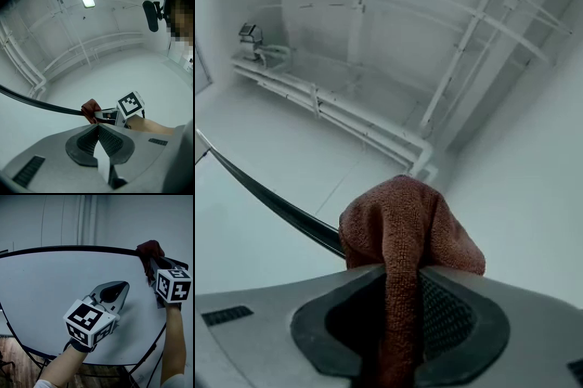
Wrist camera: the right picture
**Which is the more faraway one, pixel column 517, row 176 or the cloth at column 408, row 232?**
Pixel column 517, row 176.

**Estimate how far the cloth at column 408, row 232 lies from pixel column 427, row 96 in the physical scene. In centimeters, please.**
Approx. 214.4 cm.

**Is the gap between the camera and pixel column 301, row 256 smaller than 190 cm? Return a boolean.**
True

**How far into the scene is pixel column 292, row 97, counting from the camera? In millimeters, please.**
Approx. 1689 mm.

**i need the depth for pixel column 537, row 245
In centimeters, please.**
Approx. 40.0 cm.

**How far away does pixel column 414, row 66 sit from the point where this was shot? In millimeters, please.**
Approx. 1564 mm.

